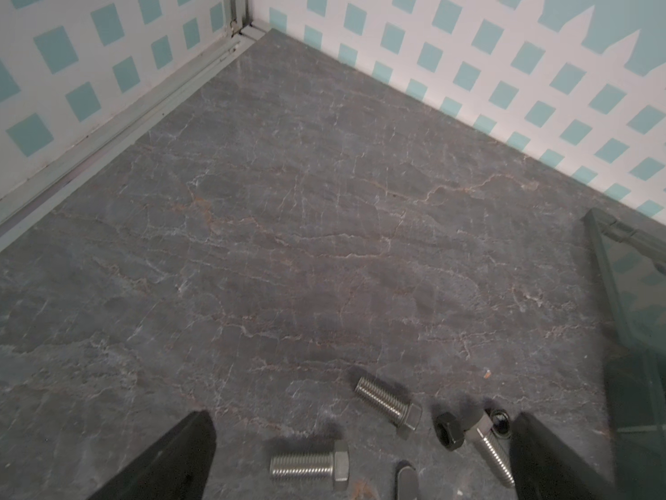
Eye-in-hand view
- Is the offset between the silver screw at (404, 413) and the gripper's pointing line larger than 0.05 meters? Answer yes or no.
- Yes.
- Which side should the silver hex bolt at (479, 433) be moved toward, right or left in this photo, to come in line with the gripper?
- Left.
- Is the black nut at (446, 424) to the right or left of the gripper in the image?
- Right.
